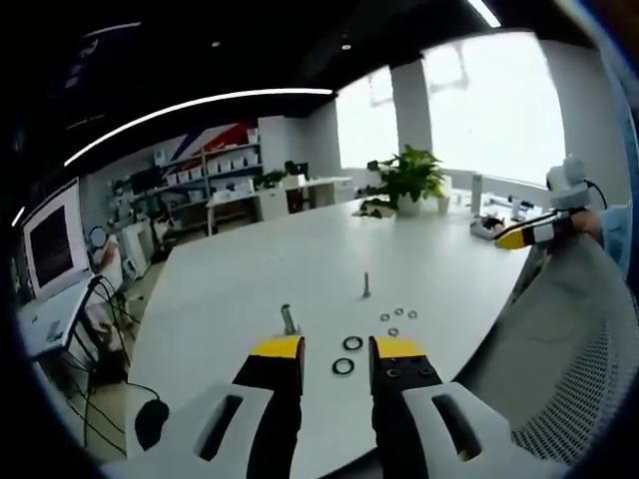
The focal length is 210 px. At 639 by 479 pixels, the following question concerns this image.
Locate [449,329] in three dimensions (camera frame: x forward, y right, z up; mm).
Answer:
(324, 214, -157)

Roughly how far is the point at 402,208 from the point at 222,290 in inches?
34.55

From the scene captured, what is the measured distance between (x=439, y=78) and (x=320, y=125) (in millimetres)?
3426

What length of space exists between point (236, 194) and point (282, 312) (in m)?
3.085

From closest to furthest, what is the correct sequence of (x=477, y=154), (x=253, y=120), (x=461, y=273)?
(x=461, y=273)
(x=477, y=154)
(x=253, y=120)

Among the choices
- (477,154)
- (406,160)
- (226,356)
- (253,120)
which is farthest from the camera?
(253,120)

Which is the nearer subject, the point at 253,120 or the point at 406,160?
the point at 406,160

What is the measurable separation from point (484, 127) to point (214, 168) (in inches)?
212.34

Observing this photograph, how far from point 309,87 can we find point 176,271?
5.101m

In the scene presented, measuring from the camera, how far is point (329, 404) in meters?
0.227

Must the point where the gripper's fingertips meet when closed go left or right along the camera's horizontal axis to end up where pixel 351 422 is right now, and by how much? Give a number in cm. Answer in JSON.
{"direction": "right", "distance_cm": 2.6}

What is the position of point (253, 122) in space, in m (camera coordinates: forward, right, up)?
(4.762, -2.168, 3.294)

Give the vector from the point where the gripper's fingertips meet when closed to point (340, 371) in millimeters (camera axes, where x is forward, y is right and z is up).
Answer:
(157, 14, -144)

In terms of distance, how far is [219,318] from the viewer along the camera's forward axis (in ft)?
1.339

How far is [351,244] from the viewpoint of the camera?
0.743 metres

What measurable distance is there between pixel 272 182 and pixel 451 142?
280.1cm

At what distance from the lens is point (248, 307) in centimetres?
44.8

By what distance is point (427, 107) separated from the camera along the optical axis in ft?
7.137

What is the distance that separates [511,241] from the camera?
0.225 metres

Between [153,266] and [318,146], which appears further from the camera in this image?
[318,146]

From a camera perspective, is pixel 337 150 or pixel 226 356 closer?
pixel 226 356

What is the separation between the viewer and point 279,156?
5121mm

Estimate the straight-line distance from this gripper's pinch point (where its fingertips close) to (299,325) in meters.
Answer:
0.281

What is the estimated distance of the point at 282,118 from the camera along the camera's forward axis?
16.149 feet

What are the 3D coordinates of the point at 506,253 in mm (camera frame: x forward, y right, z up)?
(548, 595, -34)

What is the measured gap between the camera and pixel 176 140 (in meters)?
3.870

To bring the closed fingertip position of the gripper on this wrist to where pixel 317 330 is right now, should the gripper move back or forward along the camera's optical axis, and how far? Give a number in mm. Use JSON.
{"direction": "forward", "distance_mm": 247}
